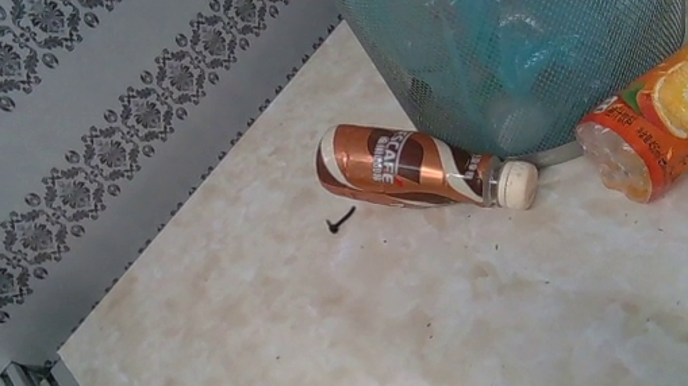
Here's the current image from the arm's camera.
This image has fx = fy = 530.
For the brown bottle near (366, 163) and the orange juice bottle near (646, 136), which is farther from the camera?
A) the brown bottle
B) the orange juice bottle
A) the brown bottle
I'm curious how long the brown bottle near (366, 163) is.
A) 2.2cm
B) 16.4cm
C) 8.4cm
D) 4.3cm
B) 16.4cm
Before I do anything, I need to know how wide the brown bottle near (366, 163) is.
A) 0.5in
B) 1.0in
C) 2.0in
C) 2.0in
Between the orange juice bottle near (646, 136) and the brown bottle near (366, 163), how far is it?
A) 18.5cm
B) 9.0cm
A) 18.5cm
